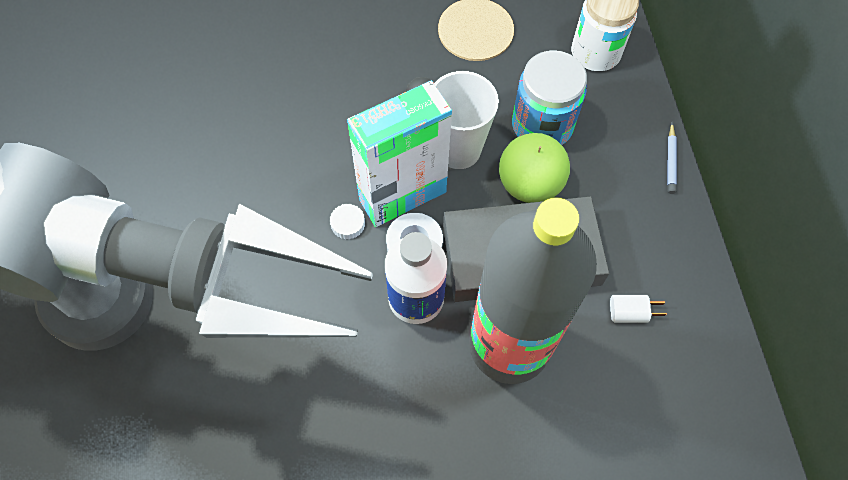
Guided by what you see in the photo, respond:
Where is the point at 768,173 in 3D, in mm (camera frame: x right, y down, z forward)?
(578, -112, 1310)

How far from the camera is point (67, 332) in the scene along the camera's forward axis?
2.628 feet

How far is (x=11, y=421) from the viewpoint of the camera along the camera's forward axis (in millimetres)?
798

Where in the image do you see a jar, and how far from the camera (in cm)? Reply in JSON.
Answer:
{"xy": [550, 96], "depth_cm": 84.4}

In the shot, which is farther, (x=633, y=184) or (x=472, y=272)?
(x=633, y=184)

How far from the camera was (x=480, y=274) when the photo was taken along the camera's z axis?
0.827 metres

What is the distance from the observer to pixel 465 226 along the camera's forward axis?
0.850 metres

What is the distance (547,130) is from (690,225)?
0.197m

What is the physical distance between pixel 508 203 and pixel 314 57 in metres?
0.313

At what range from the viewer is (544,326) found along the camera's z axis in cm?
64.0

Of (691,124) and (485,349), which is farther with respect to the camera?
(691,124)

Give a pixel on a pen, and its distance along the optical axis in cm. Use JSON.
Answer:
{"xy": [672, 162], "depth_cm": 91.7}

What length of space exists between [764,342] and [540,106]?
31.70 inches

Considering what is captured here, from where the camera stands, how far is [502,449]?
0.790 metres

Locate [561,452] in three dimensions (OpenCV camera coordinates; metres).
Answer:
(0.139, 0.215, 0.789)

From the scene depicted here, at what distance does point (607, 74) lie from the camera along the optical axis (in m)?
0.979

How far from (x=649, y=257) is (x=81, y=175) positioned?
0.590 metres

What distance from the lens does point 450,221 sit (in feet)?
2.797

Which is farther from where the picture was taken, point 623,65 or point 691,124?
point 691,124
